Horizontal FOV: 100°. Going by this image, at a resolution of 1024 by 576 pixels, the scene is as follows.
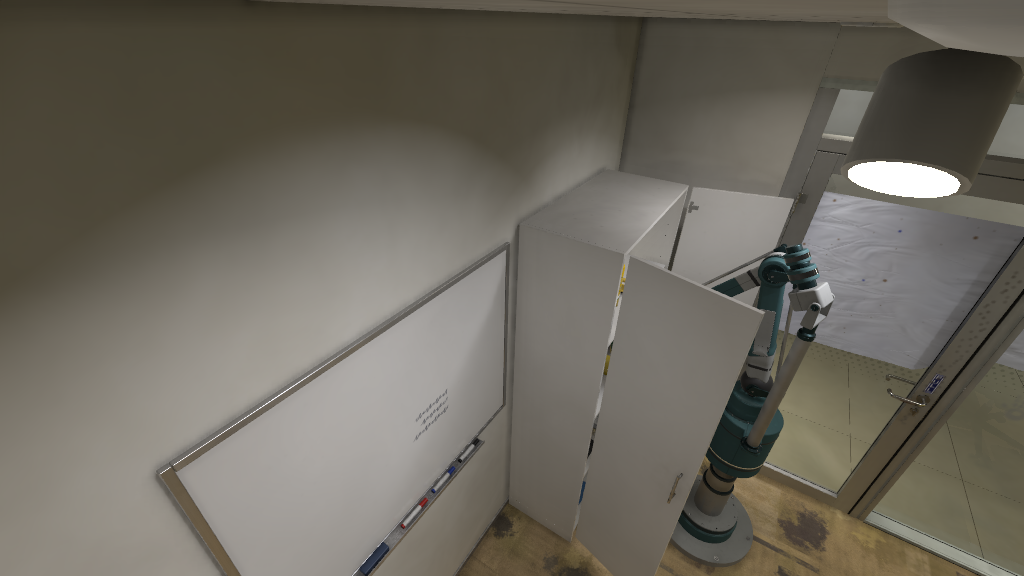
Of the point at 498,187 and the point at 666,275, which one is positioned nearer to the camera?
the point at 666,275

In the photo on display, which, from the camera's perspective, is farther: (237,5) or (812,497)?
(812,497)

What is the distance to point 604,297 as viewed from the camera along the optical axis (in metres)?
1.621

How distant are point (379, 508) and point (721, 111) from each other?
2.287 meters

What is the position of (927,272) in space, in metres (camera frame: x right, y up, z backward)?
(1.909, 0.071, -1.978)

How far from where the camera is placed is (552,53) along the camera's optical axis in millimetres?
1527

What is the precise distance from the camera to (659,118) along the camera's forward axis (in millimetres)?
2279

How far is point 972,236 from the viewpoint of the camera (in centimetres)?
184.2

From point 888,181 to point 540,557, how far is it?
264.8cm

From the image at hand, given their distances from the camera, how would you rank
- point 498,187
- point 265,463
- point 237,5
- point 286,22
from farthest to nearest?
point 498,187, point 265,463, point 286,22, point 237,5

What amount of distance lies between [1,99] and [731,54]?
7.728 feet

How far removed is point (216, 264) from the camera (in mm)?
789

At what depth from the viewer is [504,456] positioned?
240.6cm

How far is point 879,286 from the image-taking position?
6.902ft

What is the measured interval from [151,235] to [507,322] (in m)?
1.320

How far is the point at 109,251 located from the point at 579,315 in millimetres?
1398

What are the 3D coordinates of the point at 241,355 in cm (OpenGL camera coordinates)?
(-55.7, -13.9, -88.6)

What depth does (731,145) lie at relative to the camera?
2.152 meters

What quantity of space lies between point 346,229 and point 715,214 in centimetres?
182.1

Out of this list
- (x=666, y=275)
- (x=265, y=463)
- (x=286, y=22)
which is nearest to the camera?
(x=286, y=22)

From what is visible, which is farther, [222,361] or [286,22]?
[222,361]

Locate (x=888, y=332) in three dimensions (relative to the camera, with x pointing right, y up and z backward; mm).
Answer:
(1896, -224, -2169)

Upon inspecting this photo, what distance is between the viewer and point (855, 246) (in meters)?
2.085
